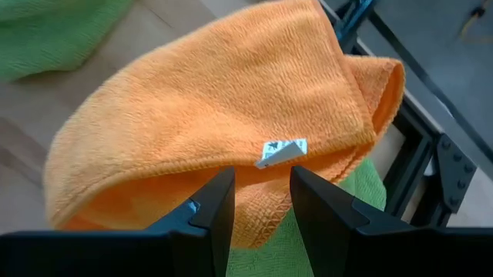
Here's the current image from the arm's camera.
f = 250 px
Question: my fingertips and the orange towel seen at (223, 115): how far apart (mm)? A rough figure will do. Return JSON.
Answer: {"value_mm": 49}

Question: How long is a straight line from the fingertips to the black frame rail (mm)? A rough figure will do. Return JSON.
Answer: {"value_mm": 207}

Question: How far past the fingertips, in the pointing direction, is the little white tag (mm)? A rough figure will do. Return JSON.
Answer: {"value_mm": 11}

